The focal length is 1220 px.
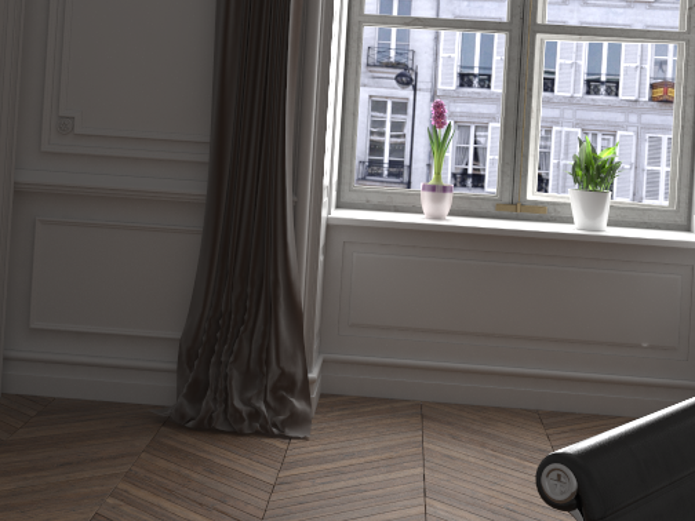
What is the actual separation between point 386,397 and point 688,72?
179 centimetres

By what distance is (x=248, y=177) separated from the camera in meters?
4.33

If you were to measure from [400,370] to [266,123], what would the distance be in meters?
1.16

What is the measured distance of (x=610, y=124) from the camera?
7796 millimetres

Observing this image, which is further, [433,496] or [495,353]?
[495,353]

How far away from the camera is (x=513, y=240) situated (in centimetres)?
475

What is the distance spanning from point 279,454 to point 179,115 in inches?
49.8

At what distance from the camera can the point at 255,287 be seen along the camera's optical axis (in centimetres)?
435

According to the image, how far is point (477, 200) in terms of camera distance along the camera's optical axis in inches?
199

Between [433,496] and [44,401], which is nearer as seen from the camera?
[433,496]

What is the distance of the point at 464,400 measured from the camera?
15.8 ft

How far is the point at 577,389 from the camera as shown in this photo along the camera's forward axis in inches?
189

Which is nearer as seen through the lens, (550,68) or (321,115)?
(321,115)

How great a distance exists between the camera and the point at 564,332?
15.7ft

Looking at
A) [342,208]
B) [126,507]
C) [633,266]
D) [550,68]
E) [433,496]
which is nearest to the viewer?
[126,507]

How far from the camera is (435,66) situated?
25.7 feet

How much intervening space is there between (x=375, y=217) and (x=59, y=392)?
1.35 m

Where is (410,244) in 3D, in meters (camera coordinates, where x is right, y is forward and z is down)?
(0.24, 4.78, -0.06)

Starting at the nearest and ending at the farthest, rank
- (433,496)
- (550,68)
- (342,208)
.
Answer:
(433,496)
(342,208)
(550,68)

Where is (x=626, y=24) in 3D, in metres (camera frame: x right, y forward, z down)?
(1.79, 7.70, -1.51)

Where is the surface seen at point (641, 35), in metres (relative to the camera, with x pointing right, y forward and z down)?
(1.20, 4.92, -0.92)

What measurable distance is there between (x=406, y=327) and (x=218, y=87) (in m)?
1.23

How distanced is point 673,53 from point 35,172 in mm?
4653
